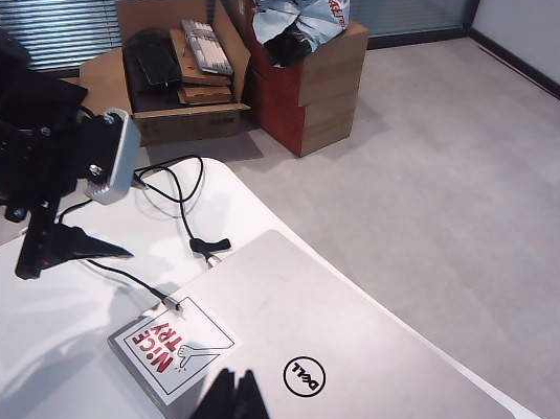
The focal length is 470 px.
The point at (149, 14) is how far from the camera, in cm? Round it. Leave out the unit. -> 210
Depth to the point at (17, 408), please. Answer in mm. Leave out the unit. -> 431
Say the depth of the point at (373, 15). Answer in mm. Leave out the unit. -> 2513
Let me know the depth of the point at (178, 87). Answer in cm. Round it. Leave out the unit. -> 188
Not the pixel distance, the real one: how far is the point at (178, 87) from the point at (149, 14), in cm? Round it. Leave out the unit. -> 46
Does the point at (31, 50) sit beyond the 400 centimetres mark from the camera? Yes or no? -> No
